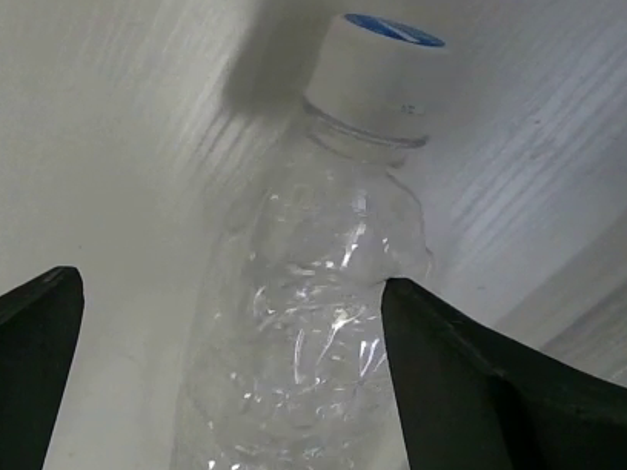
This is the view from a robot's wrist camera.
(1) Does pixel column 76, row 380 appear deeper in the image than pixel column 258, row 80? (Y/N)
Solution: Y
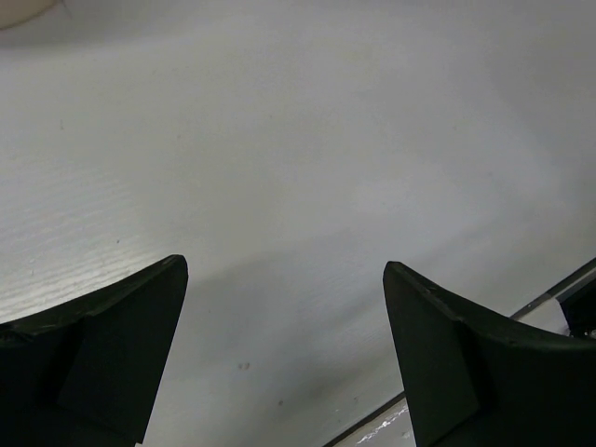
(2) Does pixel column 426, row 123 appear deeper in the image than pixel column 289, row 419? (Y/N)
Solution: Y
